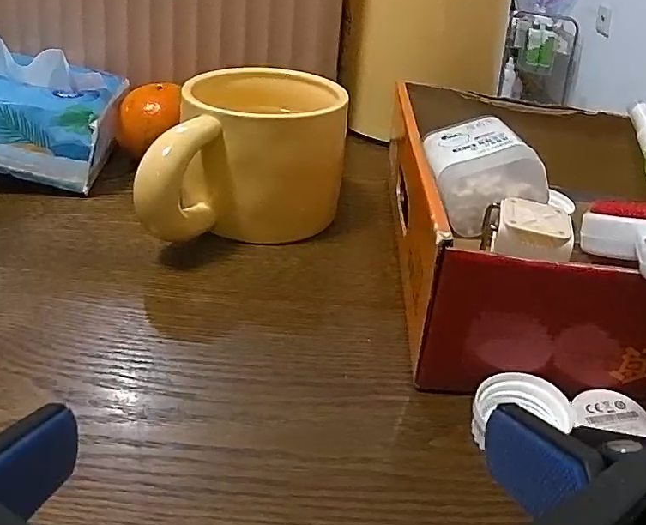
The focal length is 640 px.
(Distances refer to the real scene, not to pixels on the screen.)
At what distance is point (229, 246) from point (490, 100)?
20.9cm

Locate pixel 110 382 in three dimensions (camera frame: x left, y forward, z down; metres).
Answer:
(0.087, 0.252, 0.050)

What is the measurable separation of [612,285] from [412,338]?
0.300 feet

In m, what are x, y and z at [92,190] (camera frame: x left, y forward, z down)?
(0.148, 0.394, -0.046)

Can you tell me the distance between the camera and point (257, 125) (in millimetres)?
318

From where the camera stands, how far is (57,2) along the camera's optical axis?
42.8cm

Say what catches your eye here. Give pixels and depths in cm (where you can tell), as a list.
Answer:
- tissue pack (11,117): 35.4 cm
- red cardboard box (629,340): 24.5 cm
- white screw cap (517,395)
- yellow mug (250,152): 32.5 cm
- white round disc (612,412): 24.6 cm

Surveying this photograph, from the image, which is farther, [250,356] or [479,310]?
[250,356]

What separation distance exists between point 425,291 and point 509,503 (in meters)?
0.089

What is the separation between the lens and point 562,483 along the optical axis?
106mm

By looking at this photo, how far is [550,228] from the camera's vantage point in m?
0.331

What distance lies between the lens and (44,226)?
35.2 cm

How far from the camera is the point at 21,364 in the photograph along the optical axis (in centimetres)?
25.3

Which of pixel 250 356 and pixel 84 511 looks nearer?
pixel 84 511

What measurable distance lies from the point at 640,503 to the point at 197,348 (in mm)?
222

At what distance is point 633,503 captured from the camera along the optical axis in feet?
0.259

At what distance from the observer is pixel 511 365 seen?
0.255 meters

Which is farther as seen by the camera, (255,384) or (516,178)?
(516,178)
